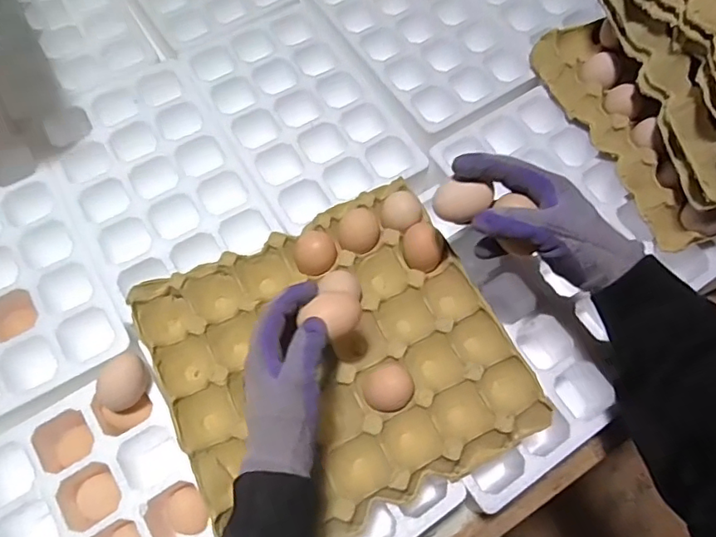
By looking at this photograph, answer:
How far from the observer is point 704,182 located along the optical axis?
0.486 m

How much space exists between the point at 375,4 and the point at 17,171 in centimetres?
48.5

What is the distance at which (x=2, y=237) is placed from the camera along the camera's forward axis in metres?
0.556

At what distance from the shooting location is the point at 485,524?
50.0 centimetres

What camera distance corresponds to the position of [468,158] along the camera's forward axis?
40.8 cm

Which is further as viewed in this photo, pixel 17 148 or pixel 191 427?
pixel 17 148

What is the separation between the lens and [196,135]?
2.013ft

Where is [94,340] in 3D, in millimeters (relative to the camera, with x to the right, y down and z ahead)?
(-259, 71, 513)

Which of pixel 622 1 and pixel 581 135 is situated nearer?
pixel 622 1

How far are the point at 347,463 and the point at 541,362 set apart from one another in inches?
9.79

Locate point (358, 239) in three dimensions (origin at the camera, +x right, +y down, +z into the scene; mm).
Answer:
(1, -28, 517)

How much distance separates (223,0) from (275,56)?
12.6 centimetres

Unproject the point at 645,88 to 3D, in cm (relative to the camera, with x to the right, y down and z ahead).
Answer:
(29.6, -18.4, 54.1)

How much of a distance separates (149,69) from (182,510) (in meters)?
0.510

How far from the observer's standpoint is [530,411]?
1.499 feet

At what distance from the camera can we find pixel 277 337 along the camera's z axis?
0.378 metres

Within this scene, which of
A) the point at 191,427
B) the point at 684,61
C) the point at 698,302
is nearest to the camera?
the point at 698,302

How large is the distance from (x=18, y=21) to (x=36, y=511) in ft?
1.957

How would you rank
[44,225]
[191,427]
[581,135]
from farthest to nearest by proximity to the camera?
[581,135]
[44,225]
[191,427]

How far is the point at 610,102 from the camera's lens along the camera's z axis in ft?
1.943

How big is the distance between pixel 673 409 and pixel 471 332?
18.0 cm

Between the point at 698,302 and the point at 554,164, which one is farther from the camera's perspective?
the point at 554,164

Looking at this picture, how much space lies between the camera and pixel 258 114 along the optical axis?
62.8 centimetres
